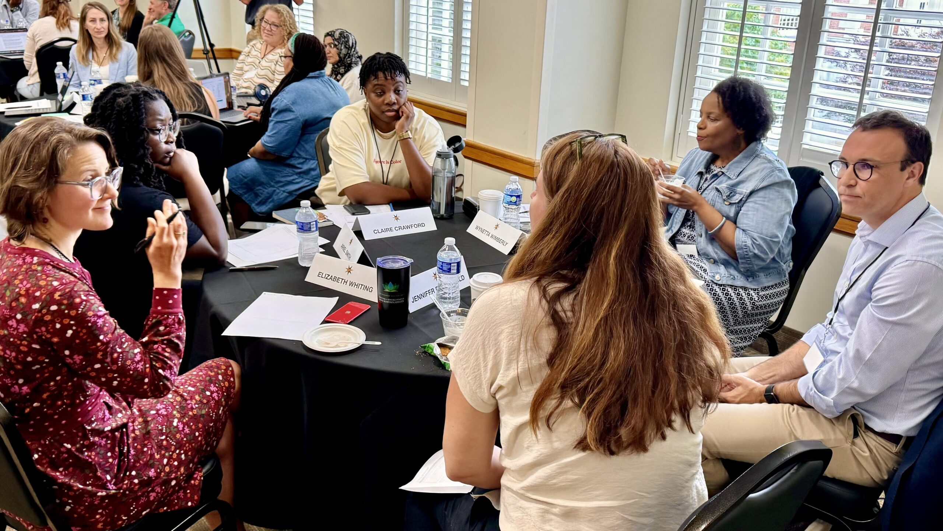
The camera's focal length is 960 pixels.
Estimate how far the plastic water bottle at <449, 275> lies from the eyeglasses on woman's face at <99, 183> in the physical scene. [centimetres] 91.7 cm
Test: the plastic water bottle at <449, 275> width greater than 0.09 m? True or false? false
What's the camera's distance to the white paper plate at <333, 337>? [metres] 2.445 m
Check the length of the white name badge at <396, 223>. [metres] 0.245 m
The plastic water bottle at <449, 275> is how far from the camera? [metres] 2.607 m
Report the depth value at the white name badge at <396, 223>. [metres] 3.166 m
